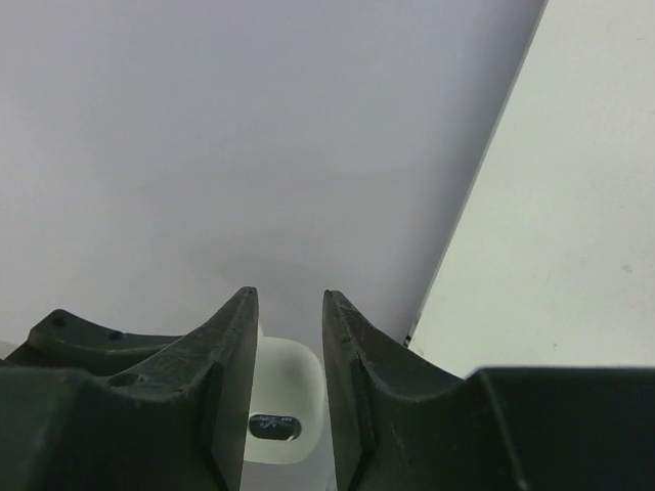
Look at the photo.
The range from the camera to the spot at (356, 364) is 8.4 cm.
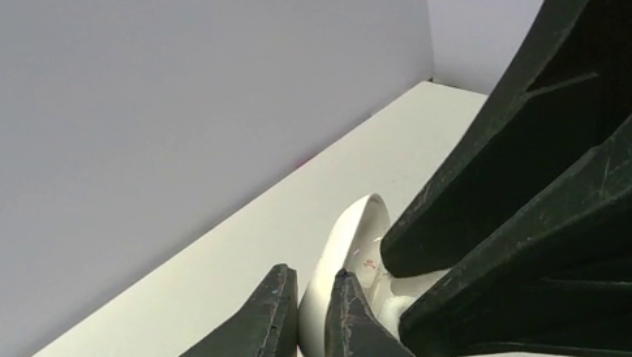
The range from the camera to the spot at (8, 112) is 64.7 cm.
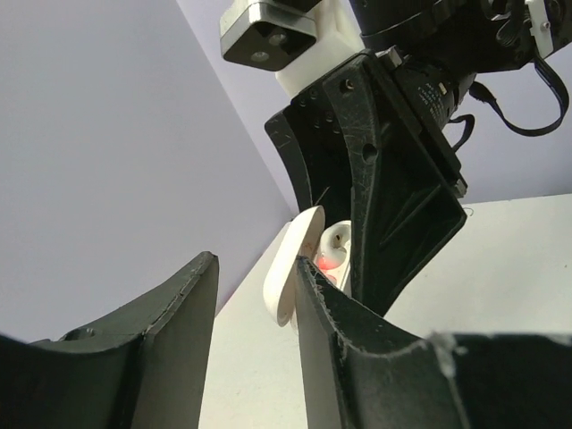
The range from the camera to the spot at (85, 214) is 72.5 cm.
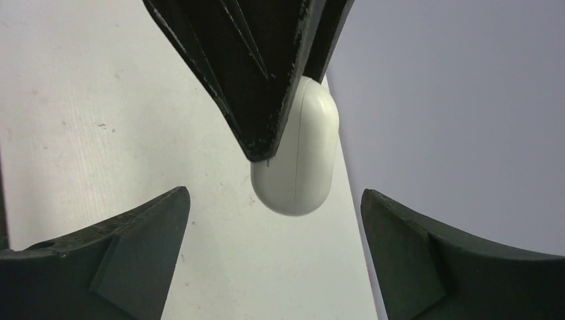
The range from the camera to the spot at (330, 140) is 12.1 cm.
